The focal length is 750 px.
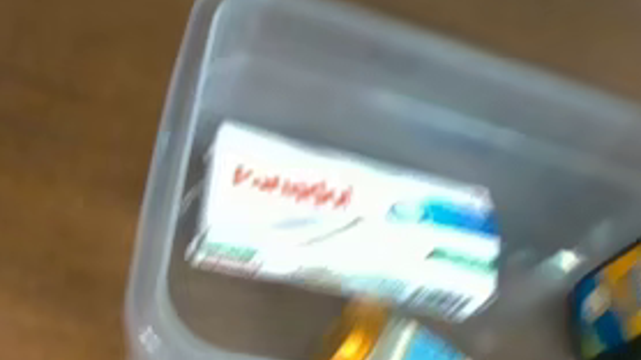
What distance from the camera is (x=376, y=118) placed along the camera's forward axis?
29.4cm

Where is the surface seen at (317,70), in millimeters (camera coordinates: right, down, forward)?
(-1, -40, 272)

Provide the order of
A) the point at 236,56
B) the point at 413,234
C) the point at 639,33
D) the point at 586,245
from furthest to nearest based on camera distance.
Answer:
the point at 639,33 > the point at 586,245 > the point at 413,234 > the point at 236,56

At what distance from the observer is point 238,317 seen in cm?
29.4

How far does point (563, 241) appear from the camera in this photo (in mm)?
365

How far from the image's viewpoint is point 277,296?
0.304m

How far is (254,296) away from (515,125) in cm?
12.4

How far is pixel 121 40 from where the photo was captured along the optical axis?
0.339 meters

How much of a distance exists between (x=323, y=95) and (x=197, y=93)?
0.078 m

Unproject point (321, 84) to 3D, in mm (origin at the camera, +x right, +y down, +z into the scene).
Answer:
(1, -35, 278)

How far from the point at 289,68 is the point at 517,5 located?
24.0cm

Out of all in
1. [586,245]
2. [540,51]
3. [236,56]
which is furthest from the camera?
[540,51]

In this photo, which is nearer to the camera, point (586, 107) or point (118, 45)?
point (586, 107)

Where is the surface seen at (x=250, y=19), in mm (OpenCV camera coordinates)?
(-23, -53, 250)

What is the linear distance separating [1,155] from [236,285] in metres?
0.101

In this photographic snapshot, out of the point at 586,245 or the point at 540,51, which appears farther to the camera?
the point at 540,51

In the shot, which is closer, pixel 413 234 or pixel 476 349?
pixel 413 234

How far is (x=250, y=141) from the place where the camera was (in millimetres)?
294

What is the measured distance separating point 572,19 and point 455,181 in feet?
0.685

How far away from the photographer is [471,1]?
1.457ft

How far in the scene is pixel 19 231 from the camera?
0.923 feet

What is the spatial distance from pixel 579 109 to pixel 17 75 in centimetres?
22.5

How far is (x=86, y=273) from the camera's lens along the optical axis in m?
0.282
